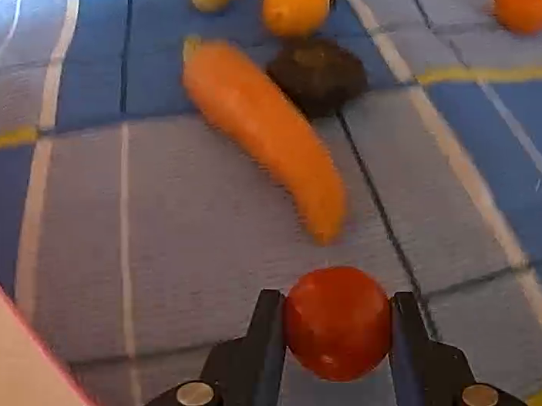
Would it be false to say the carrot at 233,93 is to the left of the red tomato at 336,323 from the camera's view? No
Suppose one were moved onto the camera's line of sight to the other, both keeping their distances. Which of the carrot or the red tomato at 336,323 would do the blocking? The red tomato
Scanning the photo from top to bottom, do you reach the red tomato at 336,323 after the carrot? Yes
If a tool sweeps the red tomato at 336,323 leftward in the camera image, does the red tomato at 336,323 get closer to the carrot? Yes
